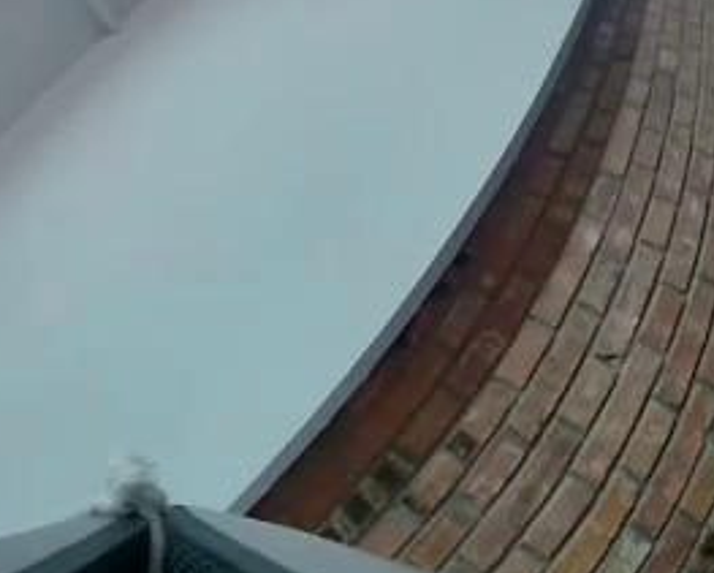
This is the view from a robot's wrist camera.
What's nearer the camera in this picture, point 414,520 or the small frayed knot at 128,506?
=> The small frayed knot at 128,506, by the look of it.
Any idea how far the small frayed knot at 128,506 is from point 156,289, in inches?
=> About 26.4 in apart.
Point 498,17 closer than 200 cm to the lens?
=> Yes
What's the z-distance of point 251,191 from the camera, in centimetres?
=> The camera is 76.8 cm from point 251,191.
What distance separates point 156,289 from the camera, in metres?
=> About 0.682 m from the camera.
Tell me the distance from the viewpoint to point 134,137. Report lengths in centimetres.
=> Maybe 94.7 cm.
